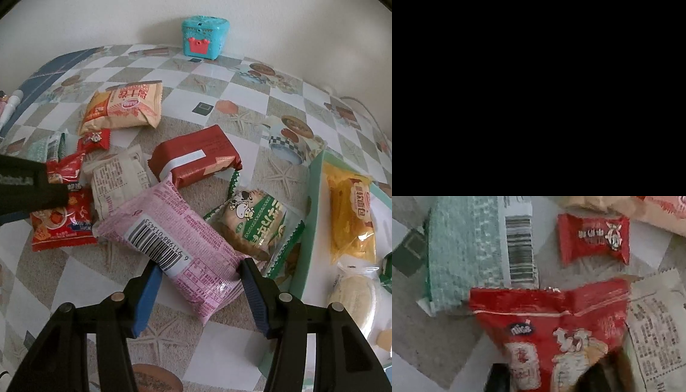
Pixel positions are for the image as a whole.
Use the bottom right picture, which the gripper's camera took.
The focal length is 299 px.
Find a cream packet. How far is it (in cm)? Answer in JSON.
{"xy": [667, 346], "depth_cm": 14.6}
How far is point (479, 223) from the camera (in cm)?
13.5
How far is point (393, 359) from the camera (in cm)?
14.4
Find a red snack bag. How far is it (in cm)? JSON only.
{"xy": [560, 332], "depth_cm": 12.1}
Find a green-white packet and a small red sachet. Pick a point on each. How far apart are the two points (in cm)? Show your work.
Green-white packet: at (473, 254), depth ≈ 13.3 cm
Small red sachet: at (594, 239), depth ≈ 15.8 cm
Gap across the image ≈ 6.1 cm
Depth gap = 15.8 − 13.3 = 2.5 cm
Distance = √(gap across the image² + depth gap²) = √(6.1² + 2.5²) = 6.6 cm
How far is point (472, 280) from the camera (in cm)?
13.2
